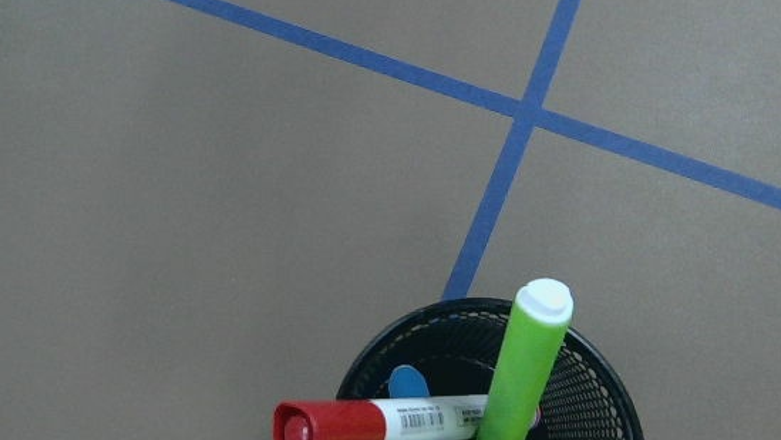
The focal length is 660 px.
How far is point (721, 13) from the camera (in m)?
0.323
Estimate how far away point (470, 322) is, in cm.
21.4
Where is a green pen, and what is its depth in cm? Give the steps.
Location: (544, 304)
Endpoints: (495, 369), (545, 383)
Span in the image = √((545 - 495)² + (383 - 369)²) = 52 px
Real span ≈ 1.4 cm
Distance from the camera = focal length · real span / span in the image = 660 · 1.4 / 52 = 17.8 cm
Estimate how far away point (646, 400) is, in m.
0.278
